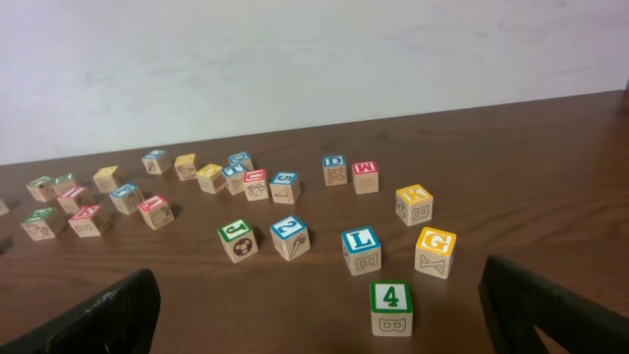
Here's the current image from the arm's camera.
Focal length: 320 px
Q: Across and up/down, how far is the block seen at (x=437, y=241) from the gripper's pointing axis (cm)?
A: right 11.3, then down 10.2
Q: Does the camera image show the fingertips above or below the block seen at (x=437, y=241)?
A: below
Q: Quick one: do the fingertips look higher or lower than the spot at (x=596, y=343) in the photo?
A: higher
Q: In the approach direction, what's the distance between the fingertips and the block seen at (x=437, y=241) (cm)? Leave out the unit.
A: 16.6
